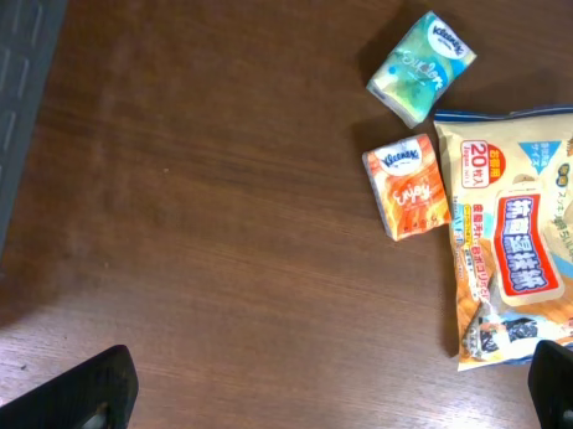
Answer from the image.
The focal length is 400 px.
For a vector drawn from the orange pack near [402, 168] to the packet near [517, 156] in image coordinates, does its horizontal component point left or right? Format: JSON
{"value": "right"}
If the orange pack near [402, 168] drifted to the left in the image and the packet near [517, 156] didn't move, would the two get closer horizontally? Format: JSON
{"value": "no"}
